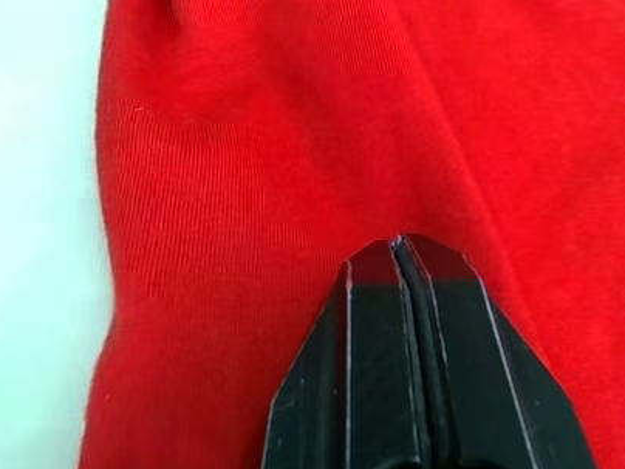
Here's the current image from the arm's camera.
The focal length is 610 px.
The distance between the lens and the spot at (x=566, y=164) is 10.4 cm.
